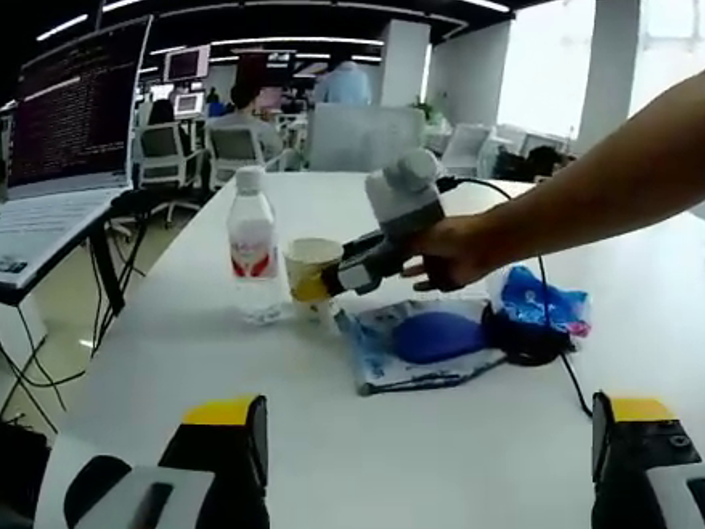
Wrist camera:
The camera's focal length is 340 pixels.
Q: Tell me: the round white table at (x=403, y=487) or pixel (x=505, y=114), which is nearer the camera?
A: the round white table at (x=403, y=487)
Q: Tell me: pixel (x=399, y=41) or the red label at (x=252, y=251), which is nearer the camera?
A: the red label at (x=252, y=251)
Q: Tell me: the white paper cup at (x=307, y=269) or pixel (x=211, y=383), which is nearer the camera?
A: pixel (x=211, y=383)
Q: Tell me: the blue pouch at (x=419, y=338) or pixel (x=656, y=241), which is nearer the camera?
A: the blue pouch at (x=419, y=338)
